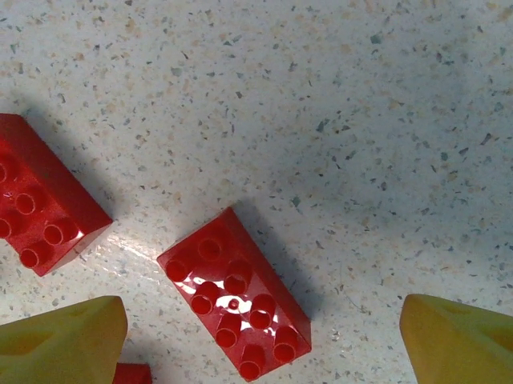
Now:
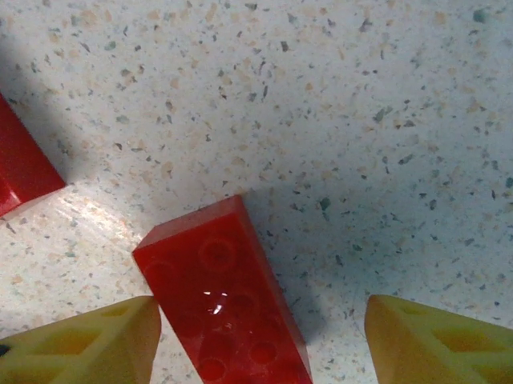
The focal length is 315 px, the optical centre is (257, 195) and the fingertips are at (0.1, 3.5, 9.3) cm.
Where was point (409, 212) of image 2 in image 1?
[365, 196]
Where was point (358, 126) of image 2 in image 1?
[306, 137]
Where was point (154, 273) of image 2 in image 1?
[171, 269]
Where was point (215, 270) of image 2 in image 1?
[211, 260]
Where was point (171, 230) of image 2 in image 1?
[182, 238]
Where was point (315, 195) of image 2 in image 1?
[287, 196]
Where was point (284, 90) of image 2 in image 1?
[246, 124]
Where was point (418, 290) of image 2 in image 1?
[394, 260]
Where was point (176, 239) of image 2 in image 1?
[182, 243]
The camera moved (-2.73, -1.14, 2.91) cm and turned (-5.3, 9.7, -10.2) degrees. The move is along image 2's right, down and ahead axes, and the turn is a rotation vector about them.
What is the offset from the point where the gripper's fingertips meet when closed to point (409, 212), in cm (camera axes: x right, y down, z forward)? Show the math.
Match in image 1: (365, 196)
Lens distortion: small
With the camera's turn undone = (365, 196) rotated by (5.3, -9.7, 10.2) degrees = (309, 181)
Disparity in x = 309 - 409 = -100 px
Pixels from centre = 309 - 257 = 52 px
Depth = (focal length * move right - pixels from centre * move ahead) / disparity = (315 * (-2.73) - 52 * 2.91) / (-100) = (-859.95 - 151.32) / (-100) = -1011.27 / (-100) = 10.1 cm
Right of the camera = (x - centre x) * depth / focal length = (409 - 257) * 10.1 / 315 = 4.9 cm
Down from the camera = (y - centre y) * depth / focal length = (212 - 195) * 10.1 / 315 = 0.5 cm
From the fingertips = (right, down, depth) - fingertips = (4.9, 0.5, 10.1) - (0.1, 3.5, 9.3) = (4.8, -3.0, 0.8) cm
Between the fingers? no
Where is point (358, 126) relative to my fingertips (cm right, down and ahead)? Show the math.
Match in image 1: (306, 137)
Lens distortion: small
With the camera's turn undone = (306, 137) rotated by (5.3, -9.7, 10.2) degrees = (265, 112)
Disparity in x = 265 - 358 = -93 px
Pixels from centre = 265 - 257 = 8 px
Depth = (focal length * move right - pixels from centre * move ahead) / disparity = (315 * (-2.73) - 8 * 2.91) / (-93) = (-859.95 - 23.28) / (-93) = -883.23 / (-93) = 9.5 cm
Right of the camera = (x - centre x) * depth / focal length = (358 - 257) * 9.5 / 315 = 3.0 cm
Down from the camera = (y - centre y) * depth / focal length = (126 - 195) * 9.5 / 315 = -2.1 cm
From the fingertips = (right, down, depth) - fingertips = (3.0, -2.1, 9.5) - (0.1, 3.5, 9.3) = (2.9, -5.6, 0.2) cm
Between the fingers? no
